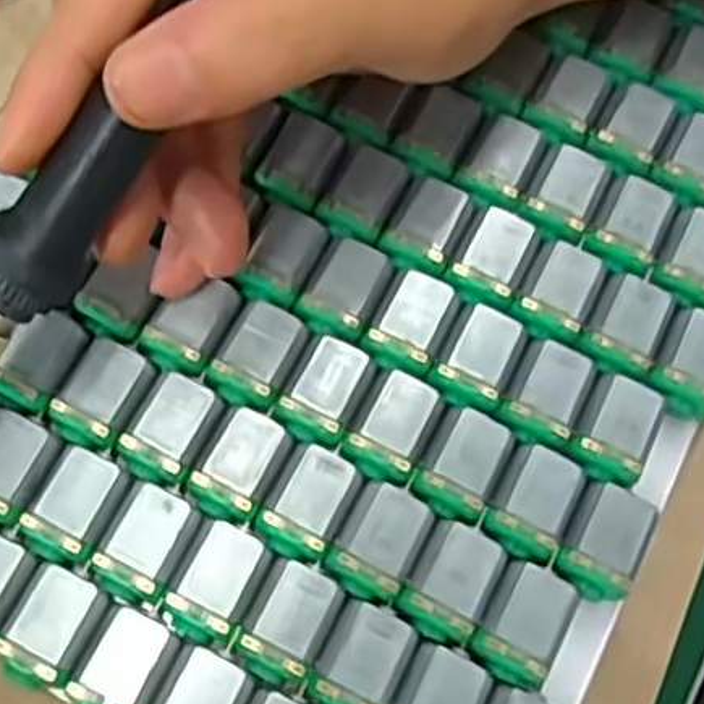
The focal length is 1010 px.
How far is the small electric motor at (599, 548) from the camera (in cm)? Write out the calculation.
Endpoints: (628, 490), (585, 597)
Real span ≈ 2.9 cm
Span in the image = √((628 - 585)² + (597 - 490)²) = 115 px
Depth = focal length · real span / span in the image = 1010 · 2.9 / 115 = 25.5 cm
